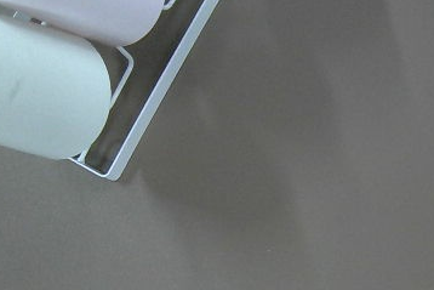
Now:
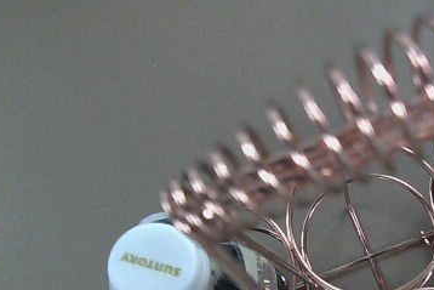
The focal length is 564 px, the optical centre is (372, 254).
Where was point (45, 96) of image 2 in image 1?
out of view
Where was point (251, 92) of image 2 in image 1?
out of view
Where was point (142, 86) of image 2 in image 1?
out of view
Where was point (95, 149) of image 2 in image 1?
out of view
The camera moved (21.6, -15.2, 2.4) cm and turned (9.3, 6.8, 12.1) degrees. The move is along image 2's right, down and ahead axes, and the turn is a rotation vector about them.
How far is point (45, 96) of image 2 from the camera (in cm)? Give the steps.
In image 1: out of view, so can't triangulate
Depth by eye ≈ 43.8 cm
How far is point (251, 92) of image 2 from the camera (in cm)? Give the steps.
In image 1: out of view, so can't triangulate
Depth by eye ≈ 43.7 cm
